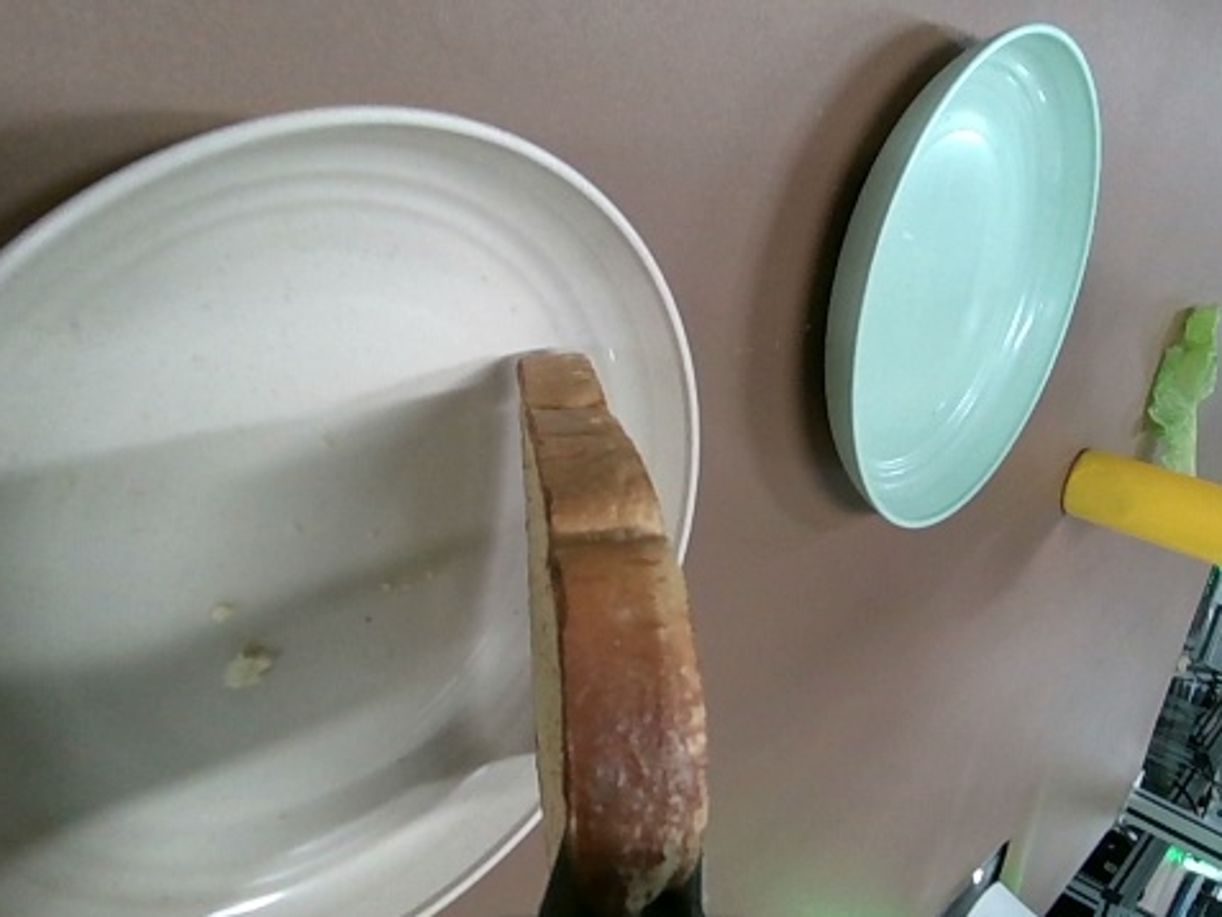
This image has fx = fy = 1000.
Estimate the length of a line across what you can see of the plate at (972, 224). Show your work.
Actual size ≈ 19.3 cm
Edge pixels: (879, 510), (1040, 26)
Apparent size = √((1040 - 879)² + (510 - 26)²) = 510 px
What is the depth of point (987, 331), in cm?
47.0
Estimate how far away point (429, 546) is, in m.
0.248
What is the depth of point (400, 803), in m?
0.267
